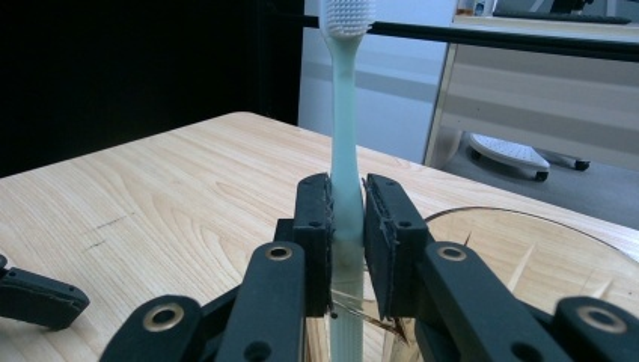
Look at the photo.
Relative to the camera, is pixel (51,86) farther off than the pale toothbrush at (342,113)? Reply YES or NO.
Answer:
YES
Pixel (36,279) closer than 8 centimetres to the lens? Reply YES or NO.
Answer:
NO
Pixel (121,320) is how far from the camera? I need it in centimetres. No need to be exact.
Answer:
Approx. 19 centimetres
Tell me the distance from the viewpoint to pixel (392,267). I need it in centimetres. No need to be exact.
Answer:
Approx. 8 centimetres
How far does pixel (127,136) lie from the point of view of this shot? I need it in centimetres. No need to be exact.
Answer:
Approx. 136 centimetres
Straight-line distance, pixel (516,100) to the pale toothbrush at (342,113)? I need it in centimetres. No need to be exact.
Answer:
Approx. 135 centimetres
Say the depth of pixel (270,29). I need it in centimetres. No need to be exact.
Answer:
Approx. 138 centimetres
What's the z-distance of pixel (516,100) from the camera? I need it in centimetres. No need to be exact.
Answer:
Approx. 121 centimetres
